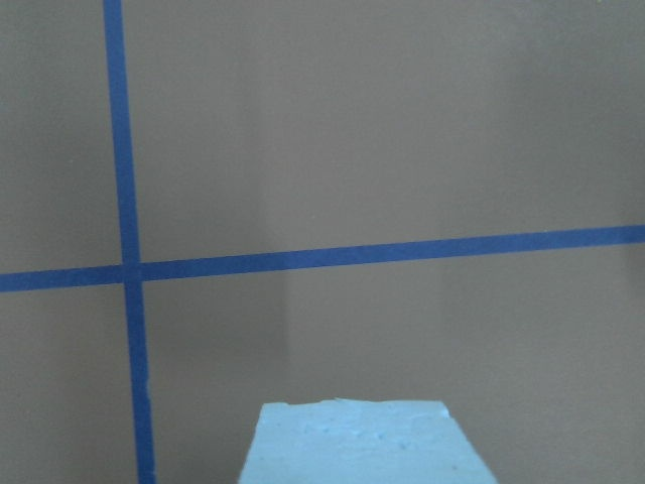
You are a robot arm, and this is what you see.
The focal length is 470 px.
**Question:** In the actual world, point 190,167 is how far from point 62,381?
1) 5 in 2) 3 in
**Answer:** 1

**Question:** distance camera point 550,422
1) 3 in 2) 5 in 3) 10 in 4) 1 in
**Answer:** 3

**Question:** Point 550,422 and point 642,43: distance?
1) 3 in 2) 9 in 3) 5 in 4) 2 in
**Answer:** 2

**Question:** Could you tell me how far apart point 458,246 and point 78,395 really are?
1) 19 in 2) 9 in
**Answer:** 2

